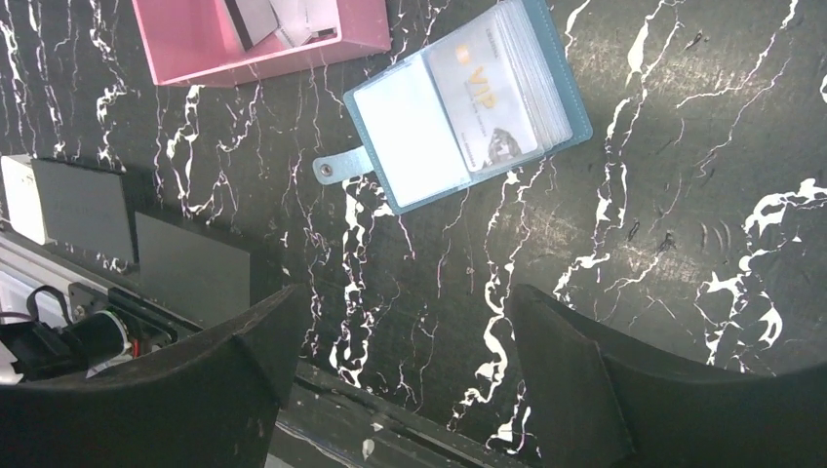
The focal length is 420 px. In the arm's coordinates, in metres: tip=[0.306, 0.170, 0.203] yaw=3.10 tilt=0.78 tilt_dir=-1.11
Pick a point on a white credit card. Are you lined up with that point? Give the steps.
White credit card: at (469, 63)
Spot straight below the gripper: (515, 217)
Error right in the picture: about -0.027 m
Error up in the picture: about 0.104 m
Picture right, in the arm's axes = (cos(yaw), sin(yaw)) = (cos(3.10), sin(3.10)) = (-0.999, 0.042)
Picture up, in the arm's axes = (-sin(yaw), cos(yaw)) = (-0.042, -0.999)
Move = error right * picture right + error up * picture up = -0.027 * (-0.999, 0.042) + 0.104 * (-0.042, -0.999) = (0.023, -0.105) m
Target = tip + move = (0.306, 0.170) + (0.023, -0.105) = (0.329, 0.065) m
Length of the move = sqrt(0.023^2 + (-0.105)^2) = 0.107 m
Lined up (within 0.02 m)? 0.107 >= 0.02, so no
